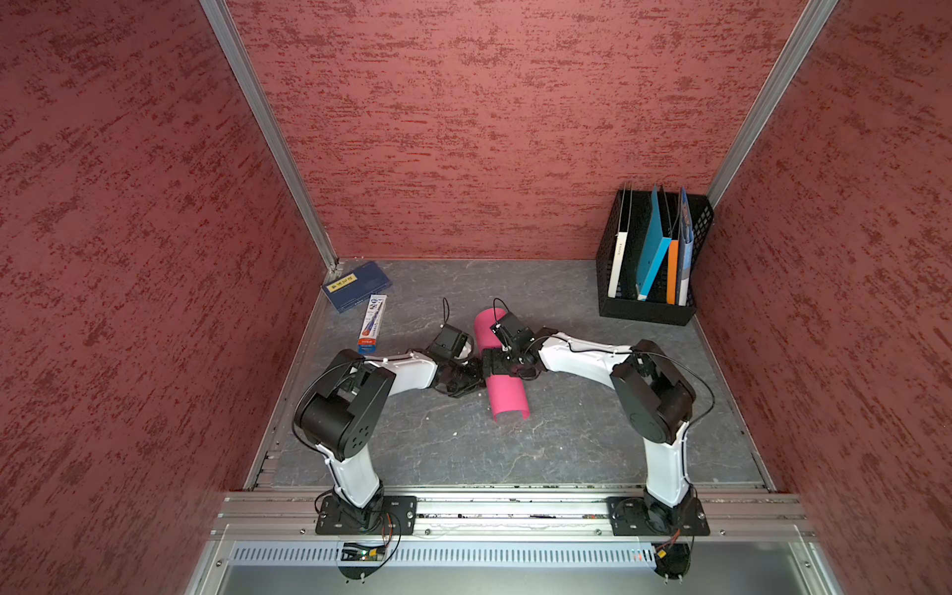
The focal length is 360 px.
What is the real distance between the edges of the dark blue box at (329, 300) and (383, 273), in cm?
18.7
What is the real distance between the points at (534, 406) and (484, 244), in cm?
55.9
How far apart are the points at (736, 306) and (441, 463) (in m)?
0.868
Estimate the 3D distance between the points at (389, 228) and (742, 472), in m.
1.150
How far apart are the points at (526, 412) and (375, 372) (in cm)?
49.3
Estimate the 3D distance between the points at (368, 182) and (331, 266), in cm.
37.6
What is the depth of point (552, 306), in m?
1.121
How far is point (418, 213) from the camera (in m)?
1.128
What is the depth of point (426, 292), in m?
1.148
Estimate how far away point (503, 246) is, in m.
1.223
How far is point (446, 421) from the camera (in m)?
0.887
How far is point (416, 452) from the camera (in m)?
0.839
